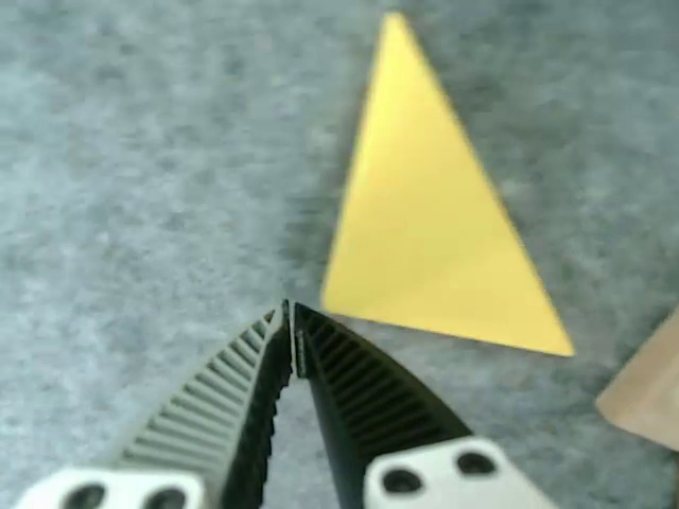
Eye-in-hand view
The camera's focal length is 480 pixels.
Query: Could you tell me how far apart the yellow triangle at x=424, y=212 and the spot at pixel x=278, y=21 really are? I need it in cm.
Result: 4.6 centimetres
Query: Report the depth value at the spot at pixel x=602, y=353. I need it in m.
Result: 0.123 metres
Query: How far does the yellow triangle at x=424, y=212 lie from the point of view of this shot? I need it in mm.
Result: 101 millimetres
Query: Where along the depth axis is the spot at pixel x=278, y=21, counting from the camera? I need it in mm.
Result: 87 millimetres
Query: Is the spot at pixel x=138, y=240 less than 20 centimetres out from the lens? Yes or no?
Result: Yes
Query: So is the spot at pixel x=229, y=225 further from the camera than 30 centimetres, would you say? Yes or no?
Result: No
